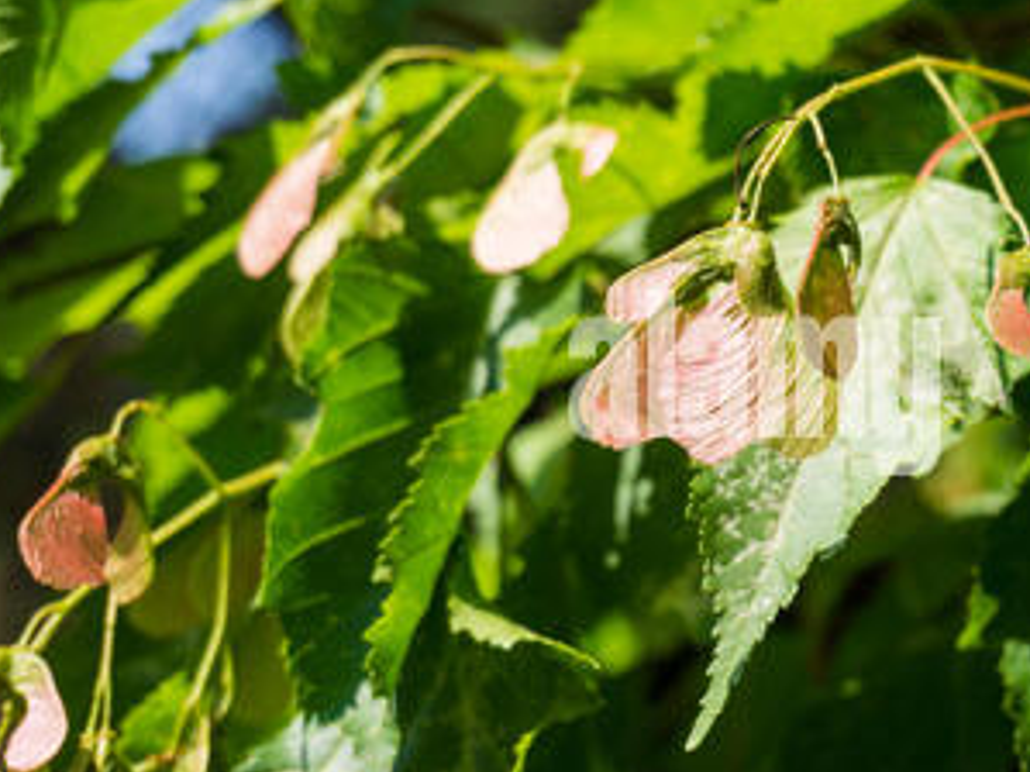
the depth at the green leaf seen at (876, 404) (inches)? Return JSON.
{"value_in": 11.0}

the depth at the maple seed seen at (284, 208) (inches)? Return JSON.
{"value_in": 12.8}

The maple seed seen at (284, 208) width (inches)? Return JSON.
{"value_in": 0.3}

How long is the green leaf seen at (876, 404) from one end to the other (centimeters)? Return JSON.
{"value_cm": 6.7}

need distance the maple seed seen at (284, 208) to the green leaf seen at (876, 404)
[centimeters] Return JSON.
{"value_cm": 8.9}

